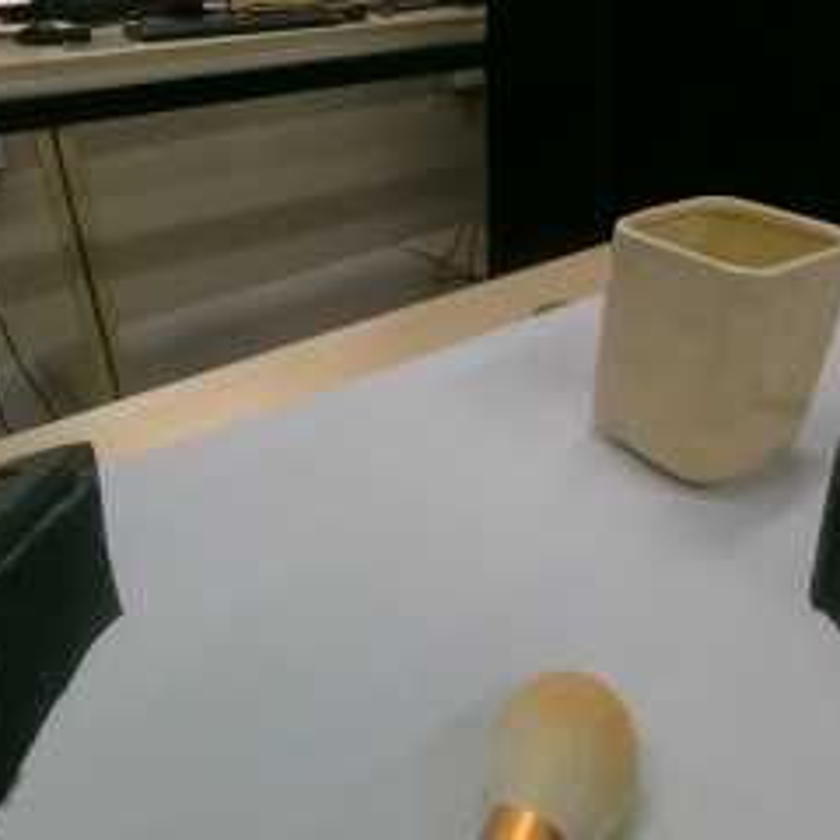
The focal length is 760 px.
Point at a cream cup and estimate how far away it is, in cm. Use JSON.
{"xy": [715, 330], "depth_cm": 30.6}
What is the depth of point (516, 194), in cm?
143.4
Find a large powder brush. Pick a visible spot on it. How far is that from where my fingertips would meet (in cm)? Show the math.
Where the fingertips would meet: at (450, 471), depth ≈ 11.4 cm
Large powder brush: at (558, 747), depth ≈ 20.2 cm
Ahead = object depth - fingertip depth = 20.2 - 11.4 = 8.8 cm
Right of the fingertips ≈ 3.6 cm
Down from the fingertips ≈ 7.9 cm
Straight-line distance = sqrt(ahead^2 + right^2 + down^2) = sqrt(8.8^2 + 3.6^2 + 7.9^2) = 12.4 cm
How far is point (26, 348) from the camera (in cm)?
139.9
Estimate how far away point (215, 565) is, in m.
0.31
